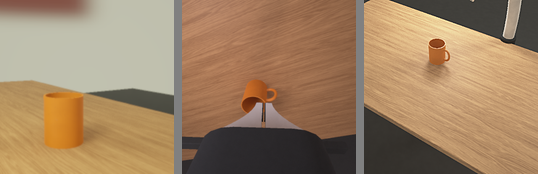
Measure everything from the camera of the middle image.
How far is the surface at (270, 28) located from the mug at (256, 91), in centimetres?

18.9 cm.

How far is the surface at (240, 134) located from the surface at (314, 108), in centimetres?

48.6 cm.

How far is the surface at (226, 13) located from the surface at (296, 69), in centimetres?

26.7 cm.

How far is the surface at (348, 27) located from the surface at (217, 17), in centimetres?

36.3 cm.

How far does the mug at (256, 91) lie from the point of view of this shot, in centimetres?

37.0 cm.

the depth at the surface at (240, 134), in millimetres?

73 mm.

